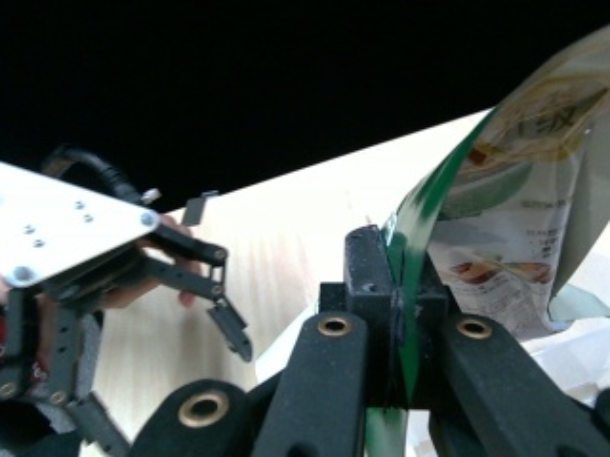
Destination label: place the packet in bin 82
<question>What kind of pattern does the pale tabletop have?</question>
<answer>A light wood grain</answer>
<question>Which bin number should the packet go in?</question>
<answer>The packet should go in bin 82.</answer>
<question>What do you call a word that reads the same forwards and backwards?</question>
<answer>A palindrome</answer>
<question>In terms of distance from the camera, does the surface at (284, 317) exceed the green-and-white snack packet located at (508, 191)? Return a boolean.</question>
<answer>true</answer>
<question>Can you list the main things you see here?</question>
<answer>There are two black grippers, a printed packet, a pale plate with screws, part of a person's hand and a light tabletop.</answer>
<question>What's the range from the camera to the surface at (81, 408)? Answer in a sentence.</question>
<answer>From the lens, the surface at (81, 408) is about 22.4 centimetres away.</answer>
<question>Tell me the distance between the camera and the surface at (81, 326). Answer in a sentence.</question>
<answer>The distance between the lens and the surface at (81, 326) is 24.0 centimetres.</answer>
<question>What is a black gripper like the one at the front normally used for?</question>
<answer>Grasping and moving objects</answer>
